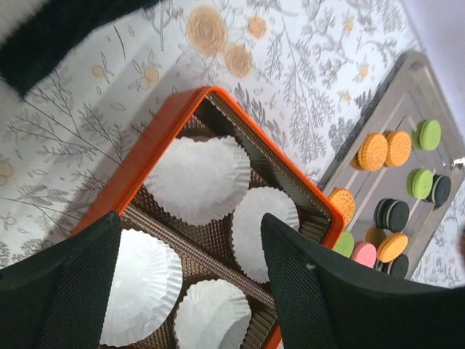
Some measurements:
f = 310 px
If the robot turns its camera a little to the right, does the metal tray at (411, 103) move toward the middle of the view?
yes
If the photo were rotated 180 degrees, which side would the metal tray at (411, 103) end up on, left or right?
left
